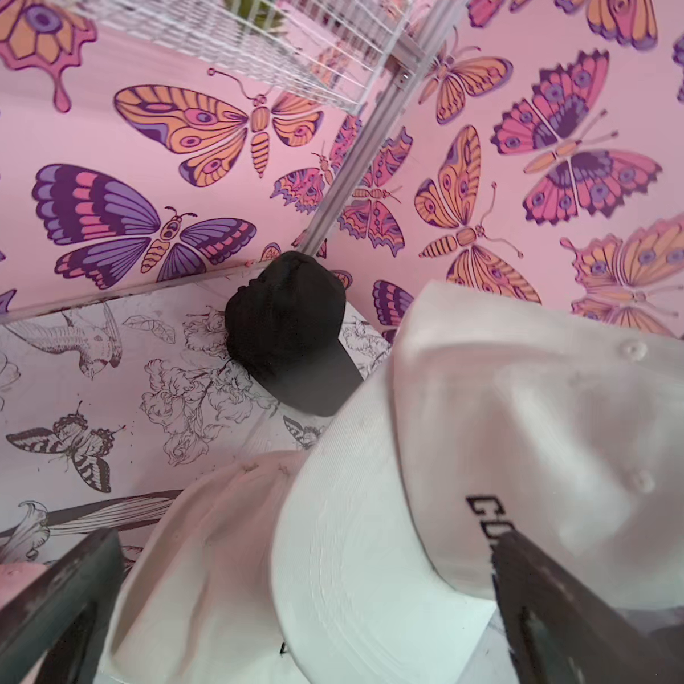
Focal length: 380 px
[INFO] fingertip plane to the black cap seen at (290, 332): 38.2 cm
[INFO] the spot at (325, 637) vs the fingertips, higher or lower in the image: lower
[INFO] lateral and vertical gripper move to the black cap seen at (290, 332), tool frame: left: 2.5 cm, down: 13.3 cm
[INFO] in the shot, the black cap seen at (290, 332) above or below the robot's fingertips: above
